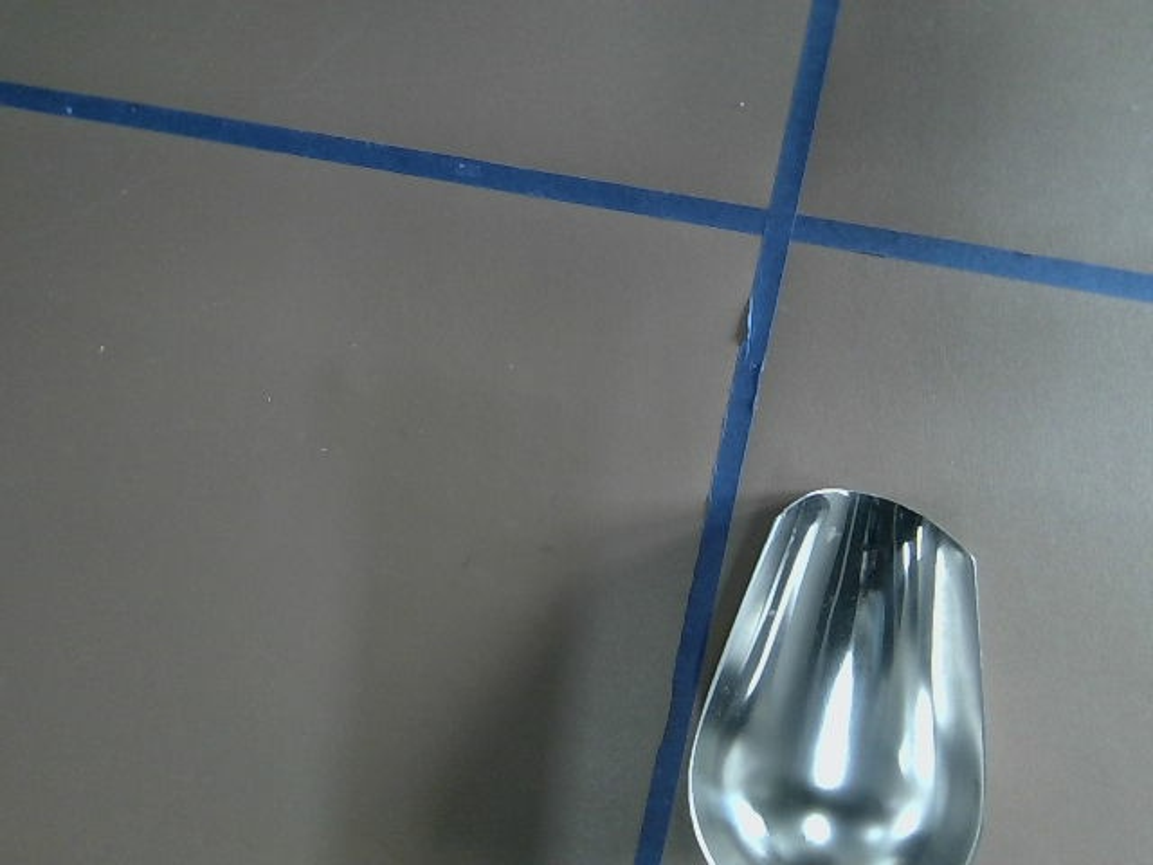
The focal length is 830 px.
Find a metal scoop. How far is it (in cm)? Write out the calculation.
Position in the image: (838, 748)
Edge pixels: (716, 677), (979, 677)
Size in pixels = 979 - 716 = 263 px
Actual size ≈ 9.1 cm
Distance from the camera = focal length · actual size / size in pixels = 830 · 9.1 / 263 = 28.7 cm
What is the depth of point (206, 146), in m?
0.331
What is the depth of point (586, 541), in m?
0.322
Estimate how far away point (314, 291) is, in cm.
32.9
